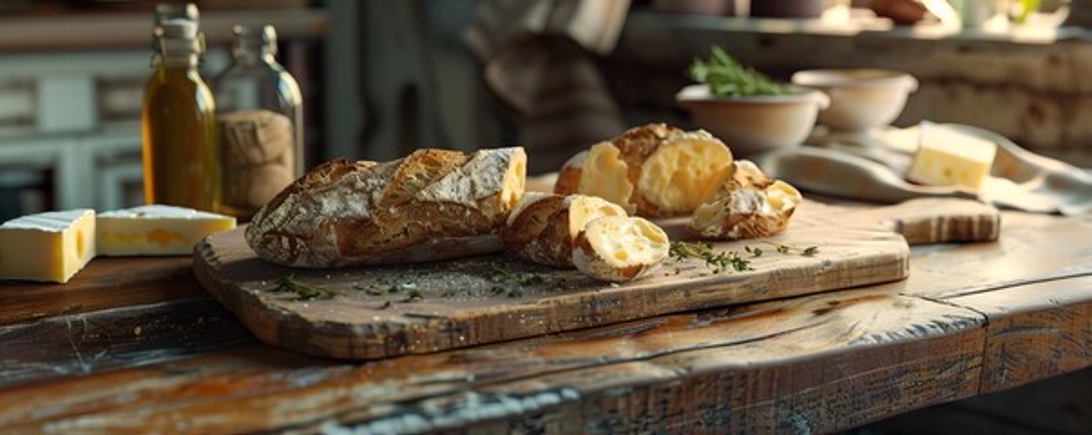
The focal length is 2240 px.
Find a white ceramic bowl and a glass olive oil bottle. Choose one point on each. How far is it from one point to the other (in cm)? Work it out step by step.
White ceramic bowl: pixel (754, 116), depth: about 233.8 cm
Glass olive oil bottle: pixel (180, 124), depth: about 208.4 cm
Offset across the image: about 55.9 cm
Depth offset = 233.8 - 208.4 = 25.4 cm
Distance = sqrt(offset across the image^2 + depth offset^2) = sqrt(55.9^2 + 25.4^2) = 61.4 cm
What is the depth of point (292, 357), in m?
1.674
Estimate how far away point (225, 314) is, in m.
1.793
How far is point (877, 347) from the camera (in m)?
1.730
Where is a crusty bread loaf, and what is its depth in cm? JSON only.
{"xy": [392, 211], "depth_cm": 183.0}
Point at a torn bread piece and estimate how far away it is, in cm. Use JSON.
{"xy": [651, 171], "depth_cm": 202.9}
